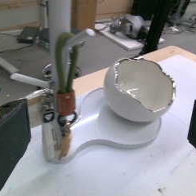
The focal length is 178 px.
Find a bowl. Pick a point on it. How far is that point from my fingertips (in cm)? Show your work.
Where the fingertips would meet: at (106, 109), depth: about 11.4 cm
Bowl: at (139, 87), depth: about 39.1 cm
Ahead = object depth - fingertip depth = 39.1 - 11.4 = 27.7 cm
Right of the fingertips: about 9.5 cm
Down from the fingertips: about -3.0 cm
Straight-line distance = sqrt(ahead^2 + right^2 + down^2) = sqrt(27.7^2 + 9.5^2 + (-3.0)^2) = 29.4 cm
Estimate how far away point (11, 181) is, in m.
0.254
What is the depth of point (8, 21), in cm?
162.3
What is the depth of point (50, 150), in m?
0.261
